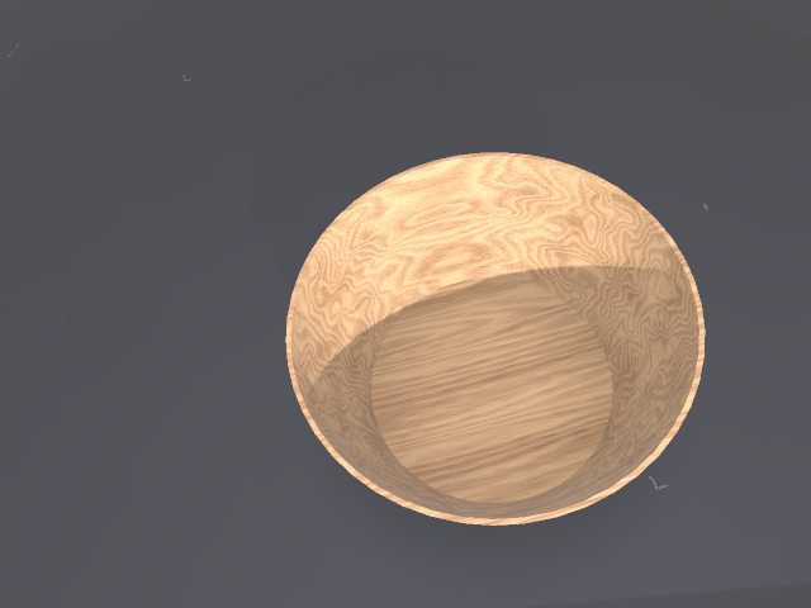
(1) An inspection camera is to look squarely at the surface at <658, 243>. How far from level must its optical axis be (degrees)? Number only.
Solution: 9
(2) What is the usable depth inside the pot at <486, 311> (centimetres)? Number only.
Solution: 7.0
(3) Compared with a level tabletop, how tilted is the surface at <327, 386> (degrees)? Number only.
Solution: 75
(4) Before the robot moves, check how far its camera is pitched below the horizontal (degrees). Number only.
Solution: 61
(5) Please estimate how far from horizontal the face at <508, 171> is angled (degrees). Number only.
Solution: 80
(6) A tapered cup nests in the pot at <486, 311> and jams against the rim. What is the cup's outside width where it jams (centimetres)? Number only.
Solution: 14.7
